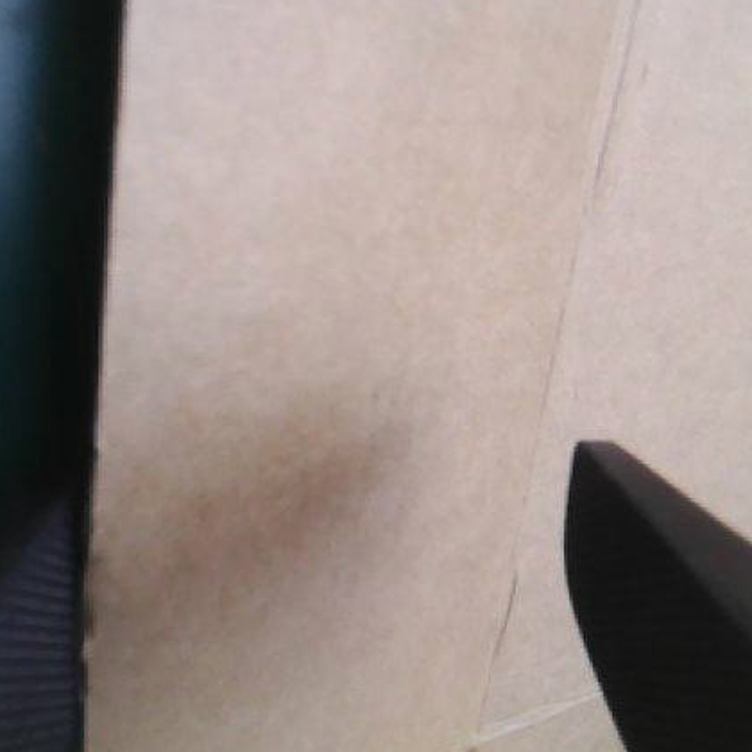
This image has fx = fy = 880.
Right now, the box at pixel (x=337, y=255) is 35 millimetres from the gripper tips.
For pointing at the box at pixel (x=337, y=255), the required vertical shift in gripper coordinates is up.
